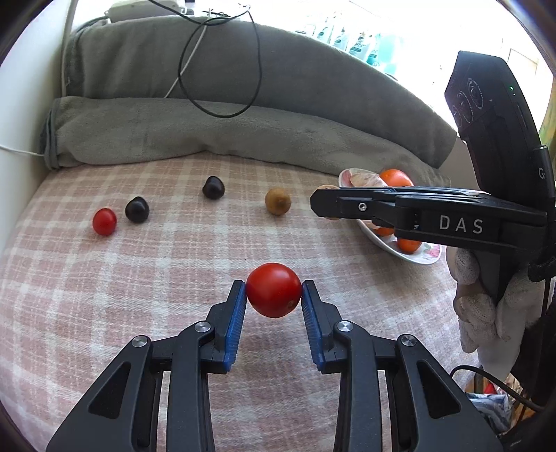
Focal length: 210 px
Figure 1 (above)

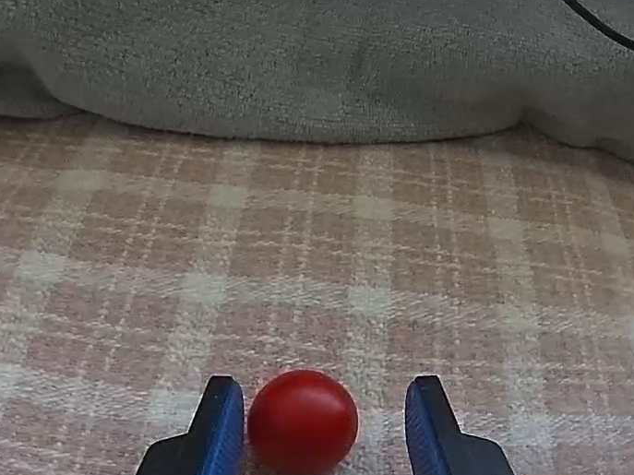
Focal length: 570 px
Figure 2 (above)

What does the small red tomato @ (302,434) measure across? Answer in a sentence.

I'd estimate 1.0 in.

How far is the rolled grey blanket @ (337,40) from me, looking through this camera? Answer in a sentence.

That's 7.7 in.

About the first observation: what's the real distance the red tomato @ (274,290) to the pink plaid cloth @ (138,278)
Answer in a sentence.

That's roughly 4.3 in.

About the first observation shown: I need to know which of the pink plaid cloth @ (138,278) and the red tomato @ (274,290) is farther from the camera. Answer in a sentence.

The more distant is the pink plaid cloth.

